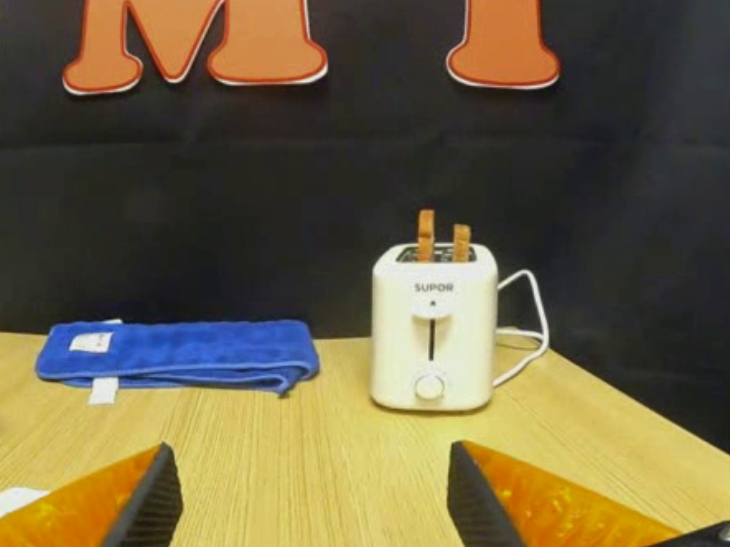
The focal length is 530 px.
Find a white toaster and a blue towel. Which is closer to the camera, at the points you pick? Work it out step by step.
White toaster: at (437, 297), depth ~ 45.7 cm
Blue towel: at (210, 351), depth ~ 63.4 cm
Compare the depths: 45.7 < 63.4
Closer to the camera: white toaster
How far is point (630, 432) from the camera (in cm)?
36.0
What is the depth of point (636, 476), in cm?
28.7
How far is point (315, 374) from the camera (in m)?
0.61
